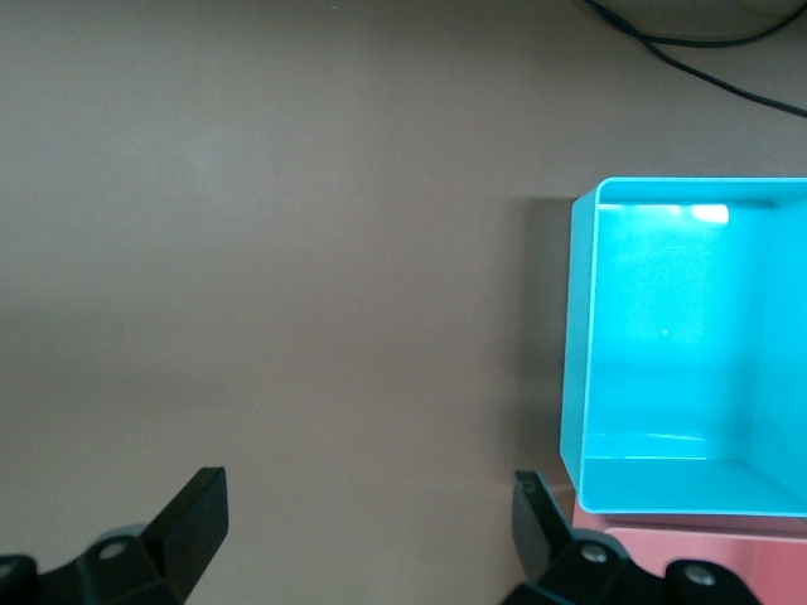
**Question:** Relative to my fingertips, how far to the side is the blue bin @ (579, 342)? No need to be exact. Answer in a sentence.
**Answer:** Compared with the fingertips, the blue bin @ (579, 342) sits off to the side by 7 inches to the right.

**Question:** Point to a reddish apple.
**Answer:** I can't find the reddish apple in this picture.

